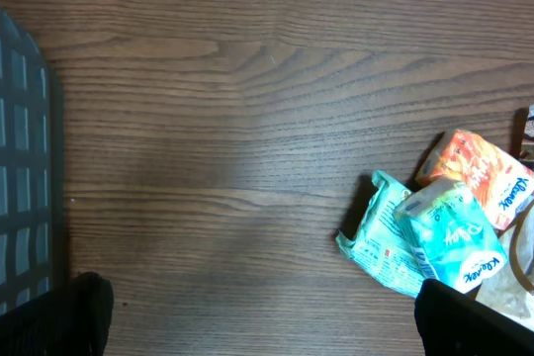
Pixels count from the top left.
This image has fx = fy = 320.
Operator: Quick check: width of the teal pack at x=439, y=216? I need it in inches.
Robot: About 2.2in.
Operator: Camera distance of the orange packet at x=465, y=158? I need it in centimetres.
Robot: The depth is 25.2cm.
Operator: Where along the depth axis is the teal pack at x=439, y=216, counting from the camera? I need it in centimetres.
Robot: Roughly 21.9cm from the viewpoint.
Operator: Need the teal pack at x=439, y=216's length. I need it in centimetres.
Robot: About 7.8cm.
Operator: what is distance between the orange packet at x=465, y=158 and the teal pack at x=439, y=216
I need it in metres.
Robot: roughly 0.065m
